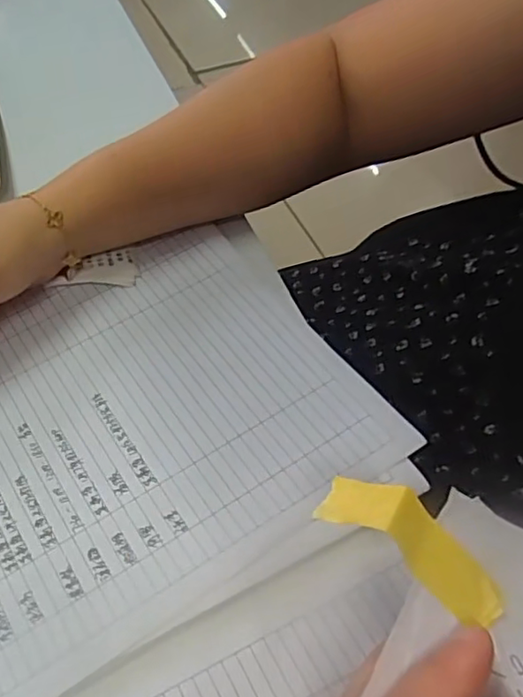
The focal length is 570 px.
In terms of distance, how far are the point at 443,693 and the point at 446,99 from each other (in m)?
0.272

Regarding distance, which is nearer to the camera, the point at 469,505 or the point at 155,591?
the point at 469,505

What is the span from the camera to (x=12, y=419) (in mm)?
263

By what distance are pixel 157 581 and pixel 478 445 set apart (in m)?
0.260

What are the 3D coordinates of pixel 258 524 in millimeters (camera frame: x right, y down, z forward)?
(-6, 78, 258)

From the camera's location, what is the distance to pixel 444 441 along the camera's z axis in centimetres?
43.9

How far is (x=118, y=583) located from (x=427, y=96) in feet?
0.930

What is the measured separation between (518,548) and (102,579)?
0.495 ft

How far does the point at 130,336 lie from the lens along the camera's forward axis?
0.996 ft

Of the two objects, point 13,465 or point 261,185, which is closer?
point 13,465

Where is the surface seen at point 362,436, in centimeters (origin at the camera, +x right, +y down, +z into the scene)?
(4.1, 4.2, 29.0)

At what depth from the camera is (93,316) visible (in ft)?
1.001

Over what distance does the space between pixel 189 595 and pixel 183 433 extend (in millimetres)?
74

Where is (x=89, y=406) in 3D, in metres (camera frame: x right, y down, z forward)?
(-0.089, 0.030, 0.275)

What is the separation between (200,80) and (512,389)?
1.641 meters

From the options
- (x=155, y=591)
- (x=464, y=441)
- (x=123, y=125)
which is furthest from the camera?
(x=123, y=125)

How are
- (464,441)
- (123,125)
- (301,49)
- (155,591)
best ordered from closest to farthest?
(155,591) < (301,49) < (464,441) < (123,125)

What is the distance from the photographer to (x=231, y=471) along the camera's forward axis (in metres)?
0.269

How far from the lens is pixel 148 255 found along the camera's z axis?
336 millimetres

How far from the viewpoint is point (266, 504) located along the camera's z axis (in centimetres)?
26.3

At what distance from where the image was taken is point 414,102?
33.1 centimetres

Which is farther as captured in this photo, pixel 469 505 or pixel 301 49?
pixel 301 49

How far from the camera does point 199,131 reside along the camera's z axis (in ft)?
1.057
